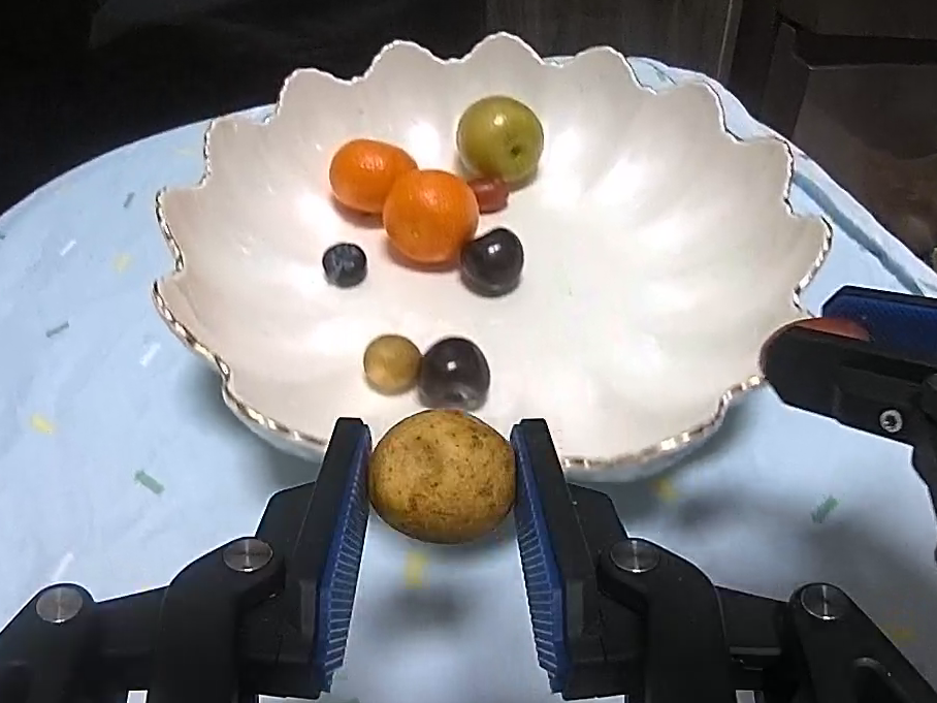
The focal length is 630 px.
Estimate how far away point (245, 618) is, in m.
0.069
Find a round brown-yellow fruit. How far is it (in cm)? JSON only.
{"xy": [441, 479], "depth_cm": 10.4}
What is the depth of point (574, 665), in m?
0.066
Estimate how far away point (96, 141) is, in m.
0.579
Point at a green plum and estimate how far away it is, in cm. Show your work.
Pixel: (497, 135)
Endpoints: (458, 124), (541, 153)
Span in pixels = √((541 − 458)² + (153 − 124)²) = 88 px
Real span ≈ 4.7 cm
Distance from the camera = focal length × real span ÷ span in pixels = 630 × 4.7 ÷ 88 = 33.6 cm
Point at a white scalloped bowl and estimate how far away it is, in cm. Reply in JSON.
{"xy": [675, 233], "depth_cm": 30.8}
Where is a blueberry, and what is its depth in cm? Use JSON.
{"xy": [345, 262], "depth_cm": 29.7}
